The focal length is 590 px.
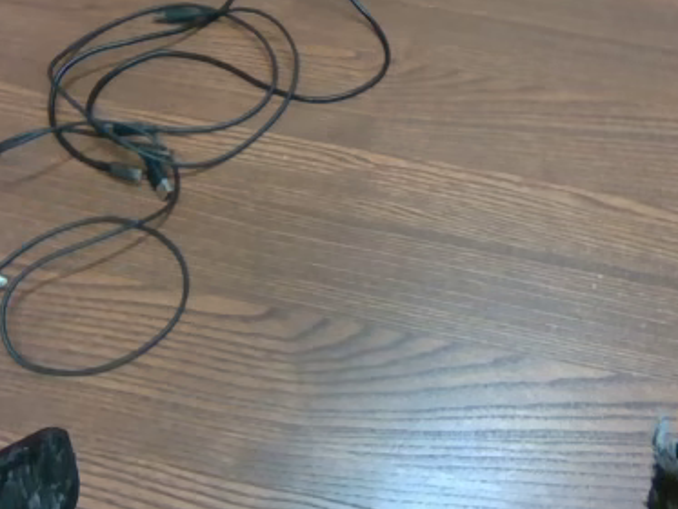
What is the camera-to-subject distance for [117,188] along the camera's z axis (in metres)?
0.482

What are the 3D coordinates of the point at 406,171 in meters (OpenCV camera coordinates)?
(0.058, -0.070, 0.500)

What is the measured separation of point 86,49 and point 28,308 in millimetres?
267

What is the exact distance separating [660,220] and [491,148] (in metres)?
0.156

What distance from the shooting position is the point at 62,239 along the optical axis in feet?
1.494

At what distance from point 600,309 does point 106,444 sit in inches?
14.16

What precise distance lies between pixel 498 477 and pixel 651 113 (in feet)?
1.260

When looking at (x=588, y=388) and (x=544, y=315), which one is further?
(x=544, y=315)

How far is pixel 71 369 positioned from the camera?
1.325ft

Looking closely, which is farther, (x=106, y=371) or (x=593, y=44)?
(x=593, y=44)

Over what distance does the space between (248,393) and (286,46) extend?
34.4 cm

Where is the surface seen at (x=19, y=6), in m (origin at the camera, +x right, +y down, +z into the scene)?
(-0.311, -0.242, 0.592)

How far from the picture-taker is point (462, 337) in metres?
0.424

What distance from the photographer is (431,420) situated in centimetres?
39.1

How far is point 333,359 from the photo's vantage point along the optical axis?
0.412 meters

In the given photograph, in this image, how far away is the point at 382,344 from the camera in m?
0.419

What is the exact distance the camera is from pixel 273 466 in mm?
374

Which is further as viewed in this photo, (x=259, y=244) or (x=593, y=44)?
(x=593, y=44)

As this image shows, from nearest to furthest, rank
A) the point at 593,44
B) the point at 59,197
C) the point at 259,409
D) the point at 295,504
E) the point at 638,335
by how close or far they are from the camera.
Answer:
the point at 295,504 → the point at 259,409 → the point at 638,335 → the point at 59,197 → the point at 593,44

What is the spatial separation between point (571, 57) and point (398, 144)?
22.3 centimetres

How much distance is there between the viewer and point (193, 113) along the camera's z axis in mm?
526

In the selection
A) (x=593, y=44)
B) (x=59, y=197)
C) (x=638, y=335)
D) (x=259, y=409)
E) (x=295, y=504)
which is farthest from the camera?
(x=593, y=44)

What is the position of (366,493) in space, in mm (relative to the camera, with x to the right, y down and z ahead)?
(18, 149, 367)
